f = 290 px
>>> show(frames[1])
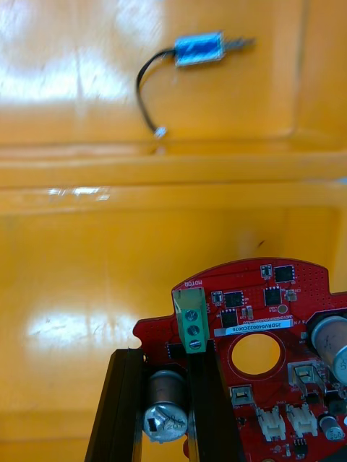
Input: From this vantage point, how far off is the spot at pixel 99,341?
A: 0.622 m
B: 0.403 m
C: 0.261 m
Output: C
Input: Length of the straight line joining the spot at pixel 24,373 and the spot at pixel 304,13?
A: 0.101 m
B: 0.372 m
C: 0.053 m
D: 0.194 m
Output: B
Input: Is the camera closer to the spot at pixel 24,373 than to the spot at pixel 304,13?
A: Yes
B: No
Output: B
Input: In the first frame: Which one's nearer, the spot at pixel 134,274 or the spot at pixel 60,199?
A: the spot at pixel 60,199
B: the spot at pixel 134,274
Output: A
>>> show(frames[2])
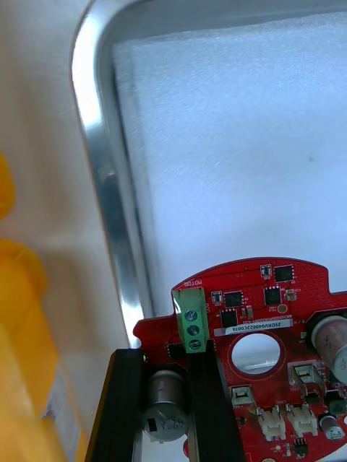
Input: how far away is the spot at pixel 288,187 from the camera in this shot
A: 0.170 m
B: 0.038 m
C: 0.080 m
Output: A
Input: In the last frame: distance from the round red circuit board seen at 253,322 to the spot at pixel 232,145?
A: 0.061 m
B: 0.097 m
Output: B
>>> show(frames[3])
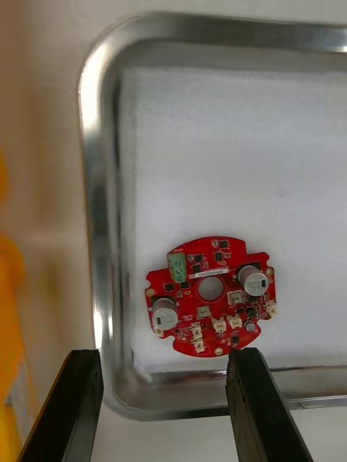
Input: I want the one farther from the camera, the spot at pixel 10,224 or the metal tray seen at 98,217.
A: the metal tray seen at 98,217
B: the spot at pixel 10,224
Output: B
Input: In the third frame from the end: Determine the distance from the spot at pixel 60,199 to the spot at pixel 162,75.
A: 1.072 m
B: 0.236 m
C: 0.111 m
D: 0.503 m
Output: C
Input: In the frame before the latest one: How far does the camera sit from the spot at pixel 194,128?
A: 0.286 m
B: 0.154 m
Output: B
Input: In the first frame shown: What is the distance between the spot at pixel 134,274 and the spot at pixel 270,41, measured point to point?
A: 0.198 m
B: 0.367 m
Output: A
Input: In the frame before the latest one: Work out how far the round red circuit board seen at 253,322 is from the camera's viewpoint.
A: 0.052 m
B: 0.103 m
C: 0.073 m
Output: B
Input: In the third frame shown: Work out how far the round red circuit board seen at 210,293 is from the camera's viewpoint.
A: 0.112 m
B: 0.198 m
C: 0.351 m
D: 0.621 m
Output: B
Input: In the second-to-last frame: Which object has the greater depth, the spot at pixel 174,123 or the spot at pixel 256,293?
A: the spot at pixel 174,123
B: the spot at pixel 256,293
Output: A
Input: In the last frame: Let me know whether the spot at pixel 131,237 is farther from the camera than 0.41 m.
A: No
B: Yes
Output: A
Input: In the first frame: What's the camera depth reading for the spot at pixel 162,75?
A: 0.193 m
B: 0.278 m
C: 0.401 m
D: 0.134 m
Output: A
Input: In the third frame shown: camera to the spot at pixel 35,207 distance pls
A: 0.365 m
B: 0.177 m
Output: B
